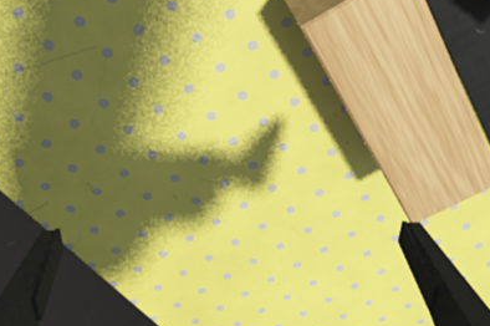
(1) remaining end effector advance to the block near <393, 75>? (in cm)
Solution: 6.2
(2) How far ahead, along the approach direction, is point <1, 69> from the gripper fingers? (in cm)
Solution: 11.1
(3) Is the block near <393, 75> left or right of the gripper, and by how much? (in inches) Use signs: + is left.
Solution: -2.5
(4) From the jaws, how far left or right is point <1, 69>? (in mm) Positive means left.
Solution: +100
